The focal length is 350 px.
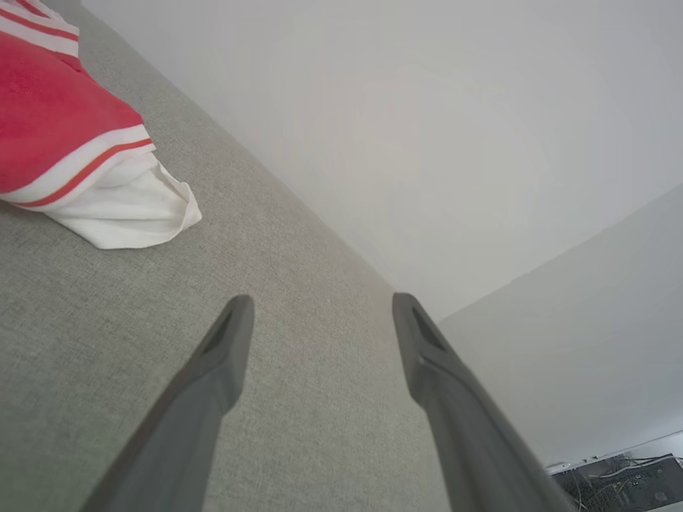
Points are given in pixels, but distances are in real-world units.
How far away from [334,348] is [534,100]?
21.05 inches

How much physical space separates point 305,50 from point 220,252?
41.8 cm

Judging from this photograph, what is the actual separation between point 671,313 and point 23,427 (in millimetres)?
1169

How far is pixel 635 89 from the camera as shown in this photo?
21.73 inches

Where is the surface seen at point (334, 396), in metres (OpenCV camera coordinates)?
(-0.005, 0.100, 0.254)

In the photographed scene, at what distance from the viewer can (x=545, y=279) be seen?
2.624 ft

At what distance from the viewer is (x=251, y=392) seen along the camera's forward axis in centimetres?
20.3

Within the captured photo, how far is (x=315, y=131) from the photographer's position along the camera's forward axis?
60.3cm

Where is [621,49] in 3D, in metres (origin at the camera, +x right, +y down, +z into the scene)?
(0.420, -0.310, 0.515)

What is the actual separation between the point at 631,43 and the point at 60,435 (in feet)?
2.514

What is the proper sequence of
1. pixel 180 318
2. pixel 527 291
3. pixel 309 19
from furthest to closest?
pixel 527 291 > pixel 309 19 > pixel 180 318

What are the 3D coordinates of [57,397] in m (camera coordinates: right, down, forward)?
(-0.115, 0.057, 0.136)

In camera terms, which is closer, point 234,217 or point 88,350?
point 88,350

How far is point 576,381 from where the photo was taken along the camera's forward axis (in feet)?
3.341

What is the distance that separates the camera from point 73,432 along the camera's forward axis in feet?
0.440

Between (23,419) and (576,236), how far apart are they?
2.812 ft

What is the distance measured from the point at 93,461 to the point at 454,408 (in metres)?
0.146

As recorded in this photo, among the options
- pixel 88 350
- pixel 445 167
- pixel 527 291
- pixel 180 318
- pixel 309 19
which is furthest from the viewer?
pixel 527 291

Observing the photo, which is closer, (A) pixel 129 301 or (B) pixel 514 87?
(A) pixel 129 301

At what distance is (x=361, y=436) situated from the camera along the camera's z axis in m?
0.252

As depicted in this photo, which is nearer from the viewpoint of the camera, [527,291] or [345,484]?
[345,484]

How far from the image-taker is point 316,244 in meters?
0.375

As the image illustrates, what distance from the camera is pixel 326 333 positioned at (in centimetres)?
28.8
